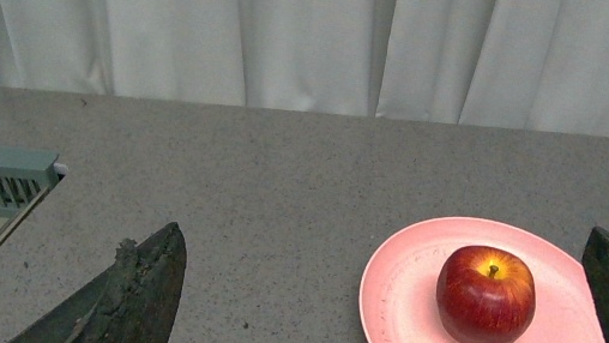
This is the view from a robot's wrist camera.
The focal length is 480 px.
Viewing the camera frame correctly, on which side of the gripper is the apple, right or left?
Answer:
right
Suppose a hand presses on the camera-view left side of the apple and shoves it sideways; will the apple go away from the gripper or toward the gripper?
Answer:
away from the gripper
